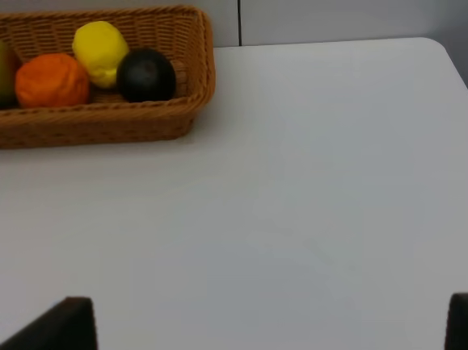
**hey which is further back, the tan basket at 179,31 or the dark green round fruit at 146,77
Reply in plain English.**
In terms of distance to the camera, between the tan basket at 179,31 and the dark green round fruit at 146,77 the larger belongs to the tan basket.

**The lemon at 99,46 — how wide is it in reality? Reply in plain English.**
The lemon at 99,46 is approximately 2.1 inches in width.

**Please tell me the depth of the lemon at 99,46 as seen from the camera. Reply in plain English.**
The picture puts the lemon at 99,46 at a depth of 20.9 inches.

